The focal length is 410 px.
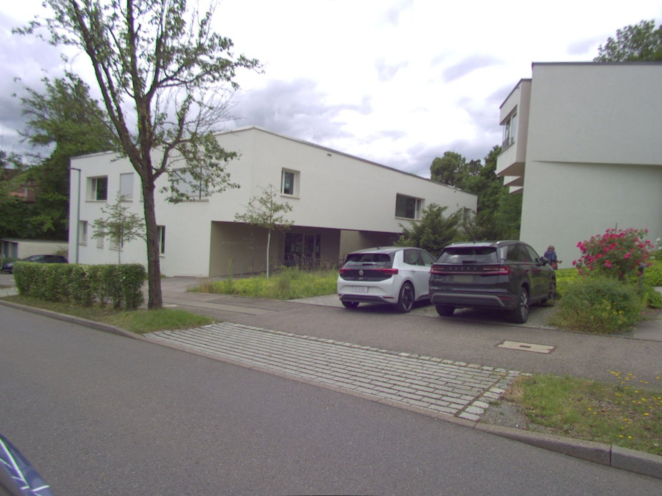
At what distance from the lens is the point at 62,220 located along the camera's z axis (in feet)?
136

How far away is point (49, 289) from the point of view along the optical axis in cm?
1221

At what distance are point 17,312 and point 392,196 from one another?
79.4 feet

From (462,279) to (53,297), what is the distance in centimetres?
1164

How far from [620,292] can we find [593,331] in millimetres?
938

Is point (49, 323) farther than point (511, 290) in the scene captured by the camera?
Yes

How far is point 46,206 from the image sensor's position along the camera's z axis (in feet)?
136

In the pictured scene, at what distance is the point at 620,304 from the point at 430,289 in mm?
3417

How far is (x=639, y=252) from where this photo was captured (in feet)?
32.5

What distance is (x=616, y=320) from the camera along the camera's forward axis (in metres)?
7.22

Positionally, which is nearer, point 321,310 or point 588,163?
point 321,310

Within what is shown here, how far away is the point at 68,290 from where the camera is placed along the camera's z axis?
38.1 feet

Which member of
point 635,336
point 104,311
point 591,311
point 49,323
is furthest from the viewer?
point 104,311

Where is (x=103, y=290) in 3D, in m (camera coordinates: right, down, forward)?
(-5.49, 1.00, 10.01)

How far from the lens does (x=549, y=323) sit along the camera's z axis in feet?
26.9

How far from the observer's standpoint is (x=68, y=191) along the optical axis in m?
41.3

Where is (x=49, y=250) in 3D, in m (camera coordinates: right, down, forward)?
(-25.44, 0.18, 37.61)

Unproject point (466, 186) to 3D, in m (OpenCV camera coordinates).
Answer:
(16.89, -7.47, 50.96)

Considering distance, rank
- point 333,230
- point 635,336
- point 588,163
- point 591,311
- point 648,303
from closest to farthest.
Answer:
point 635,336 → point 591,311 → point 648,303 → point 588,163 → point 333,230

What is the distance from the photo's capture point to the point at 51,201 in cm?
4007

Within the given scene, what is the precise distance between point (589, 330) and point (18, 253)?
140 ft

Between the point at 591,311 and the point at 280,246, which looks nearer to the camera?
the point at 591,311

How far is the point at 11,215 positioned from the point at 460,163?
183 ft
